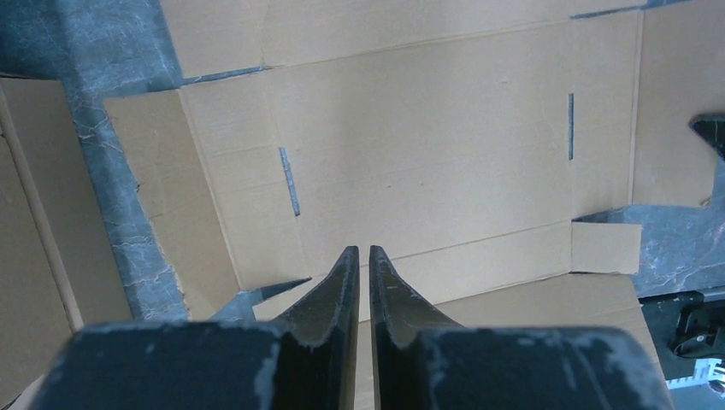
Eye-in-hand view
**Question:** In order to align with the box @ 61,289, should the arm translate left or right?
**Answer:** Left

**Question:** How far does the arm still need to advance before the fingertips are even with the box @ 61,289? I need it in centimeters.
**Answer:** About 3.3 centimeters

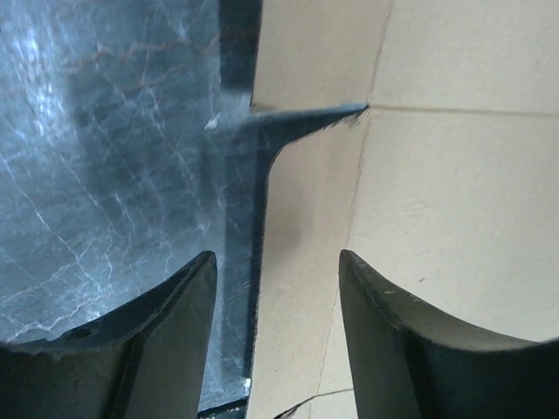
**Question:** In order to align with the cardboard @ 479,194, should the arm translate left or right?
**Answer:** Right

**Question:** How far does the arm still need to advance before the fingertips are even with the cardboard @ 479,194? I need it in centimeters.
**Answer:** About 5.7 centimeters

